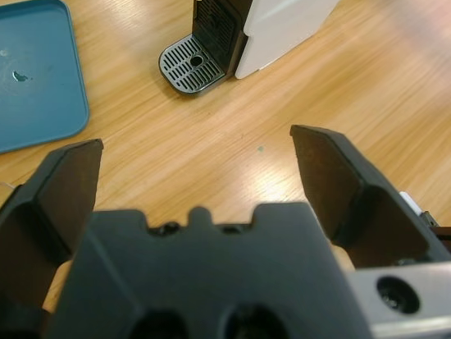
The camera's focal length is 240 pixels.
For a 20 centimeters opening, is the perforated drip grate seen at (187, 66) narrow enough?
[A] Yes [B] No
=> A
